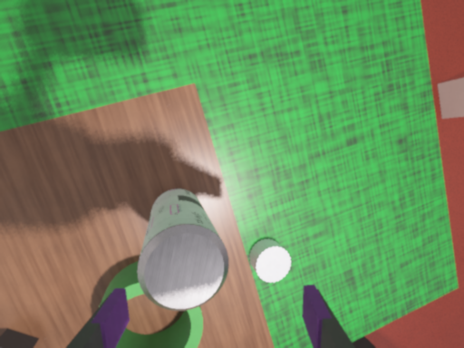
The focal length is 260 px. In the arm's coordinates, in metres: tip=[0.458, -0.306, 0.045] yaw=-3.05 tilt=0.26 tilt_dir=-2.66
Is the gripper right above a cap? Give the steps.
Cap: at (269, 260)
Spot straight below the gripper: (208, 281)
Error right in the image ≈ 0.083 m
Error up in the image ≈ -0.049 m (as if seen from straight overhead; perspective puts the point's pixel above the landing spot)
Image right, in the arm's axes = (cos(yaw), sin(yaw)) = (cos(-3.05), sin(-3.05)) = (-0.996, -0.091)
Image up, in the arm's axes = (-sin(yaw), cos(yaw)) = (0.091, -0.996)
Move = error right × image right + error up × image up = 0.083 × (-0.996, -0.091) + (-0.049) × (0.091, -0.996) = (-0.087, 0.041) m
Target = tip + move = (0.458, -0.306) + (-0.087, 0.041) = (0.371, -0.265) m
Length of the move = √((-0.087)² + 0.041²) = 0.096 m
Lined up (within 0.02 m)? 0.096 ≥ 0.02, so no
